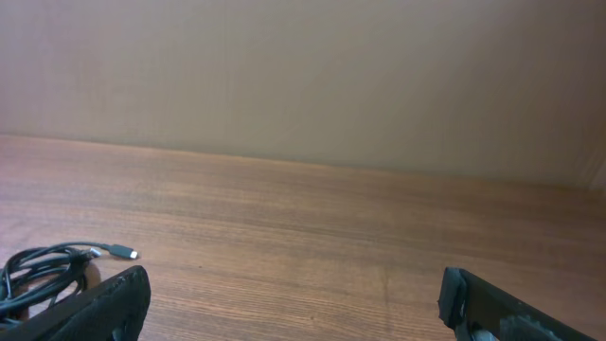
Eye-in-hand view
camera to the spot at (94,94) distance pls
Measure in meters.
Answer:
0.636
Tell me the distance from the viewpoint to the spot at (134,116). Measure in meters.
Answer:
0.648
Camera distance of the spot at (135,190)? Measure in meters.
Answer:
0.497
